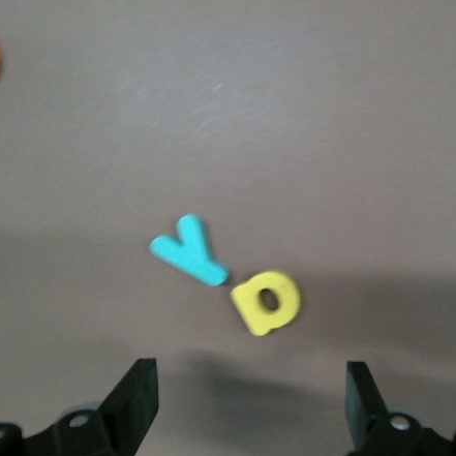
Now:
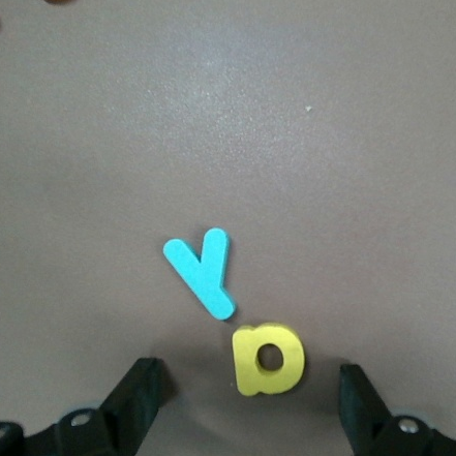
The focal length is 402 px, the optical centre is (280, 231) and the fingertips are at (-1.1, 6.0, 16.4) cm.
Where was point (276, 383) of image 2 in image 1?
[281, 317]
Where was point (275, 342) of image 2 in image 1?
[269, 285]
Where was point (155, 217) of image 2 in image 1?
[134, 226]
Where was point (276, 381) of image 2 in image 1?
[281, 315]
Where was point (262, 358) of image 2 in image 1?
[263, 302]
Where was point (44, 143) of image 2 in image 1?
[28, 204]
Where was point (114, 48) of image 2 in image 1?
[47, 104]
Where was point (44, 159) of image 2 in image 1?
[34, 217]
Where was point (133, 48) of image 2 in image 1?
[62, 96]
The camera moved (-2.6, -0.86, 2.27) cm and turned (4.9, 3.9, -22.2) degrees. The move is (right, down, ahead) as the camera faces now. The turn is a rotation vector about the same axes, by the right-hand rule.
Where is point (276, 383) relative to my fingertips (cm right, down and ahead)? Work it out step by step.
Same point in image 1: (281, 317)
Lens distortion: small
Without the rotation = (281, 317) rotated by (-4.9, -3.9, 22.2) degrees = (214, 342)
Parallax in x = 214 - 276 = -62 px
Pixels from centre = 214 - 280 = -66 px
Depth = (focal length * move right - pixels from centre * move ahead) / parallax = (402 * (-2.6) - (-66) * 2.27) / (-62) = (-1045.2 - (-149.82)) / (-62) = -895.38 / (-62) = 14.4 cm
Right of the camera = (x - centre x) * depth / focal length = (276 - 280) * 14.4 / 402 = -0.1 cm
Down from the camera = (y - centre y) * depth / focal length = (383 - 231) * 14.4 / 402 = 5.4 cm
From the fingertips = (right, down, depth) - fingertips = (-0.1, 5.4, 14.4) - (-1.1, 6.0, 16.4) = (1.0, -0.6, -2.0) cm
If I closed now, would that point be between the fingertips? yes
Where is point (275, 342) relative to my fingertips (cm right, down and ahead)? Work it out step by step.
Same point in image 1: (269, 285)
Lens distortion: small
Without the rotation = (269, 285) rotated by (-4.9, -3.9, 22.2) degrees = (215, 306)
Parallax in x = 215 - 275 = -60 px
Pixels from centre = 215 - 280 = -65 px
Depth = (focal length * move right - pixels from centre * move ahead) / parallax = (402 * (-2.6) - (-65) * 2.27) / (-60) = (-1045.2 - (-147.55)) / (-60) = -897.65 / (-60) = 15.0 cm
Right of the camera = (x - centre x) * depth / focal length = (275 - 280) * 15.0 / 402 = -0.2 cm
Down from the camera = (y - centre y) * depth / focal length = (342 - 231) * 15.0 / 402 = 4.1 cm
From the fingertips = (right, down, depth) - fingertips = (-0.2, 4.1, 15.0) - (-1.1, 6.0, 16.4) = (0.9, -1.9, -1.4) cm
If I closed now, would that point be between the fingertips? no
